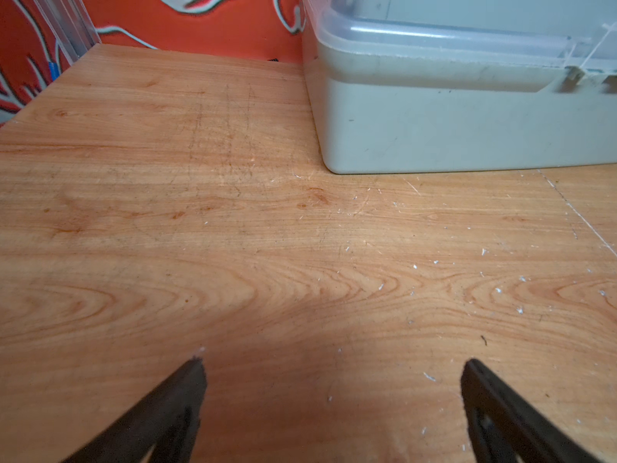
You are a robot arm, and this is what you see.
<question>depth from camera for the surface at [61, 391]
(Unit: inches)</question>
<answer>5.7 in</answer>
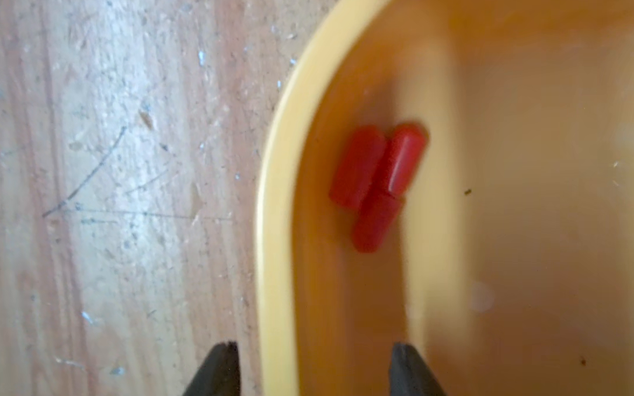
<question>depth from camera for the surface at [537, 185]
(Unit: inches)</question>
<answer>5.0 in</answer>
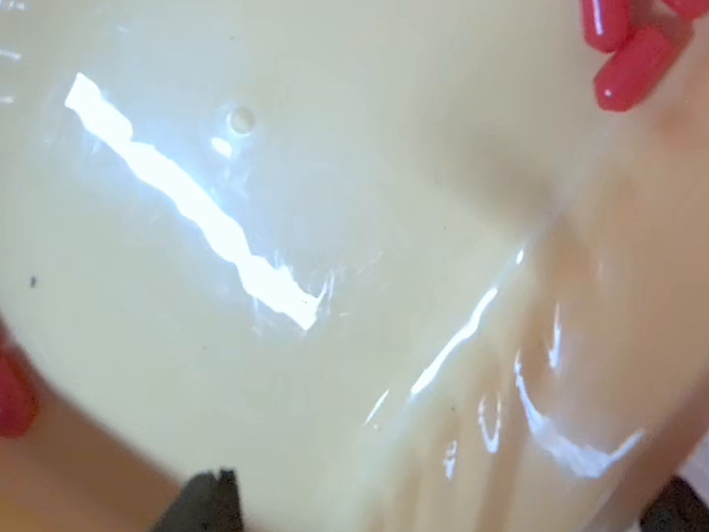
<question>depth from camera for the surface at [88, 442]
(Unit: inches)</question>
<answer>7.8 in</answer>
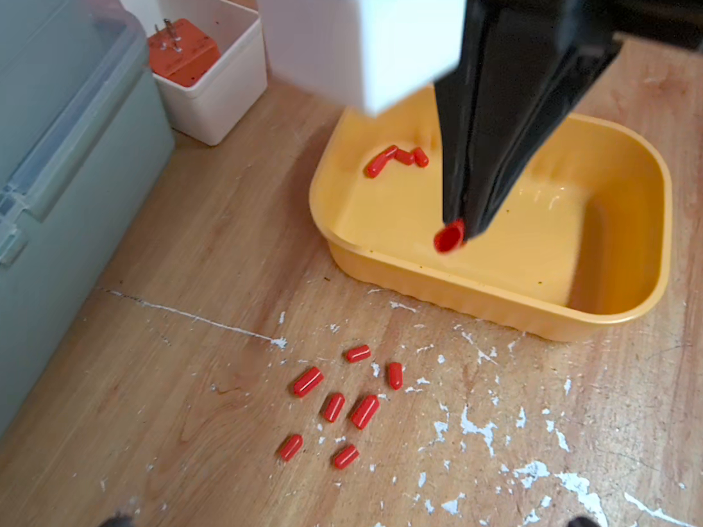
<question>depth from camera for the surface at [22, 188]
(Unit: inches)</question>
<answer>10.3 in</answer>
